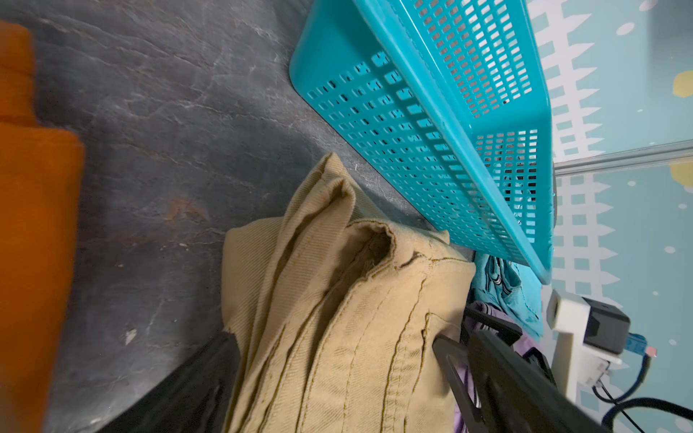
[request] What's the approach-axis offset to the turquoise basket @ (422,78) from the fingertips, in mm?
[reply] Approx. 57 millimeters.
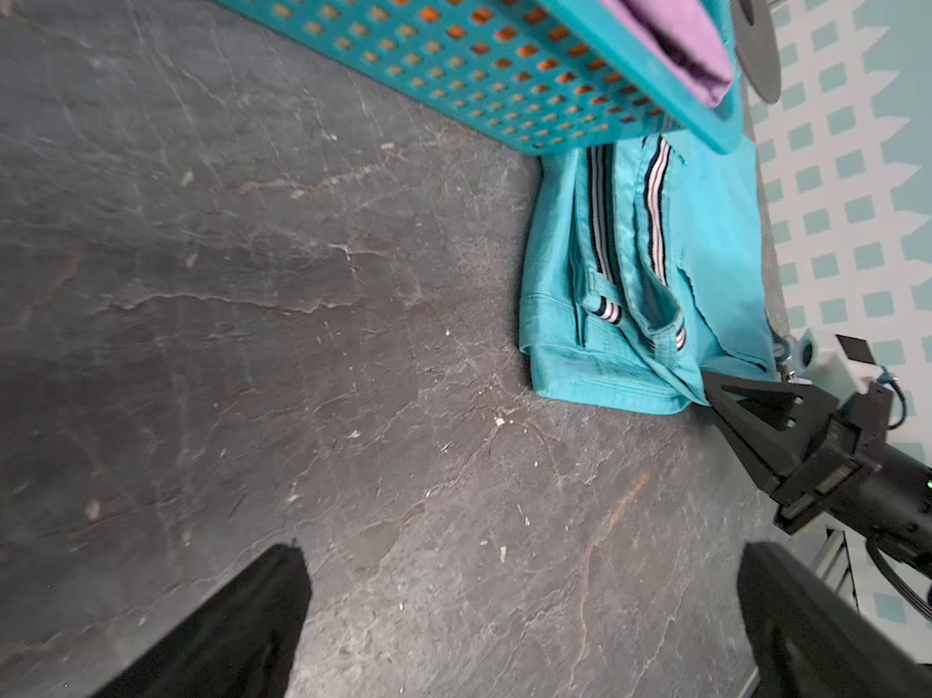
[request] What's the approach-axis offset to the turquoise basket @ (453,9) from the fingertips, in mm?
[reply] Approx. 111 millimeters.
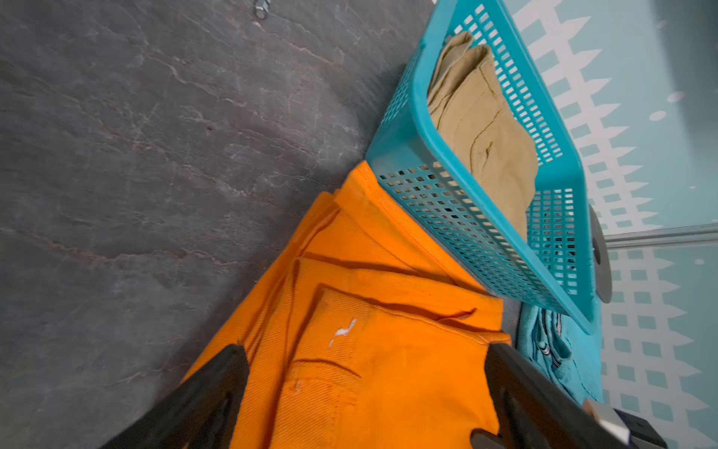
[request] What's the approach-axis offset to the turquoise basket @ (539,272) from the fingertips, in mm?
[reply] Approx. 115 millimeters.
